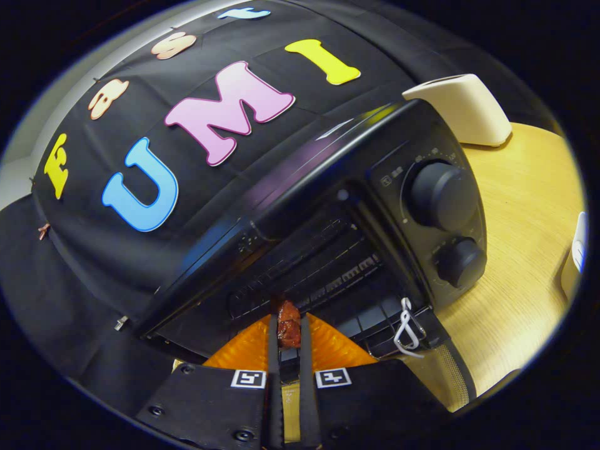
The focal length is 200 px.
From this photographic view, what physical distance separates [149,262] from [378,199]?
79.1cm

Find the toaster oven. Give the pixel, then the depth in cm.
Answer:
(318,206), 8.9 cm

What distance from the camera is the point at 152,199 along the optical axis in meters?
0.559

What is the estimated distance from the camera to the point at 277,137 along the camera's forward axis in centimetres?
56.1

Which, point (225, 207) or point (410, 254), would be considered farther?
point (225, 207)

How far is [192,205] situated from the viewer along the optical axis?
59.1cm

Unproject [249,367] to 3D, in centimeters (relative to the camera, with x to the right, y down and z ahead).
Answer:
(-2.1, 7.2, 6.7)

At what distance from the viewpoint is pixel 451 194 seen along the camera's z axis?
0.258 ft

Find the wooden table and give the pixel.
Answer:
(524, 206)

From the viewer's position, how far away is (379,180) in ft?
0.285

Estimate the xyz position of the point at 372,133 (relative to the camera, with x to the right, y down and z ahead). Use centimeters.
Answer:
(3.3, -4.7, 7.8)

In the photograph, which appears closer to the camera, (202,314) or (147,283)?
(202,314)

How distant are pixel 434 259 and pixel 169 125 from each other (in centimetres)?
76.0

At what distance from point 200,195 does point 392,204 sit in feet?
2.028

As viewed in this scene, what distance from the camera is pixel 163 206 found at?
1.880ft

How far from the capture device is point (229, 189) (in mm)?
593

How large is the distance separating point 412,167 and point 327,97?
62.4 centimetres

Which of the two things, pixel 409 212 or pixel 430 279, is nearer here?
pixel 409 212

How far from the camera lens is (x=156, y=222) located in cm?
58.0
